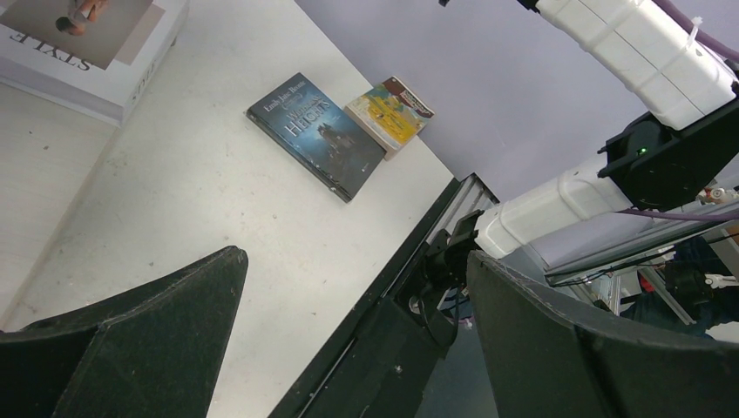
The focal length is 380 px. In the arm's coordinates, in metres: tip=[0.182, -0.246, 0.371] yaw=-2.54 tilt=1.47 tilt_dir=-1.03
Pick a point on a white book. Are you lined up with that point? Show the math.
White book: at (83, 47)
Where the gripper would land if lowered vertically: (184, 378)
Error right in the image: about -0.198 m
Error up in the image: about 0.291 m
Image right, in the arm's axes = (cos(yaw), sin(yaw)) = (cos(-2.54), sin(-2.54)) = (-0.824, -0.566)
Image up, in the arm's axes = (-sin(yaw), cos(yaw)) = (0.566, -0.824)
Move = error right * image right + error up * image up = -0.198 * (-0.824, -0.566) + 0.291 * (0.566, -0.824) = (0.328, -0.128) m
Target = tip + move = (0.182, -0.246) + (0.328, -0.128) = (0.510, -0.374) m
Distance to move = sqrt(0.328^2 + (-0.128)^2) = 0.352 m
Lined up (within 0.02 m)? 0.352 >= 0.02, so no
